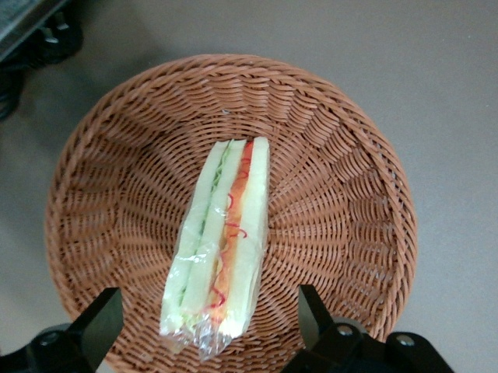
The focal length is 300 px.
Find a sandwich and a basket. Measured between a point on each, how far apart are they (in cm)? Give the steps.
Sandwich: at (219, 247), depth ≈ 18.9 cm
Basket: at (342, 210), depth ≈ 26.4 cm
Offset across the image ≈ 10.1 cm
Depth offset = 26.4 − 18.9 = 7.5 cm
Distance = √(offset across the image² + depth offset²) = √(10.1² + 7.5²) = 12.6 cm
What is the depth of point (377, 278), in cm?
24.0
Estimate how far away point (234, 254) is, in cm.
18.6
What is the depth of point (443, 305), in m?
0.29
